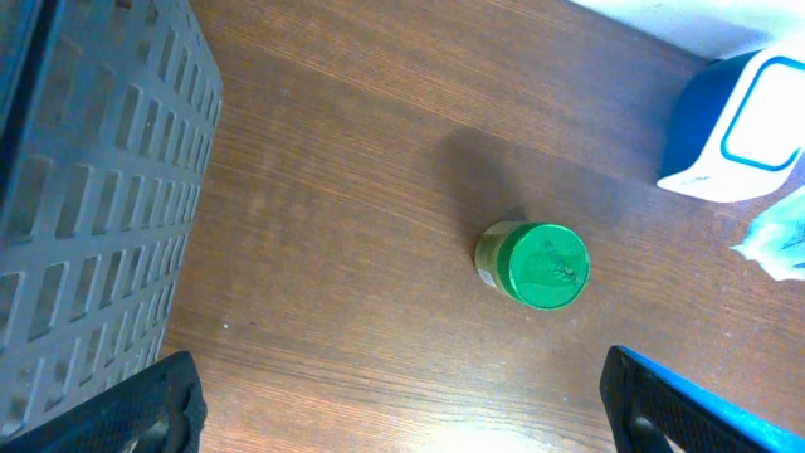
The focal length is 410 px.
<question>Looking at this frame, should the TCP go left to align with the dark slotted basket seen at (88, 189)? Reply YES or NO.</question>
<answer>YES.</answer>
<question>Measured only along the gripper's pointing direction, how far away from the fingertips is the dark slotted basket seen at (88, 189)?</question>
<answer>Roughly 7.5 centimeters ahead of the tips.</answer>
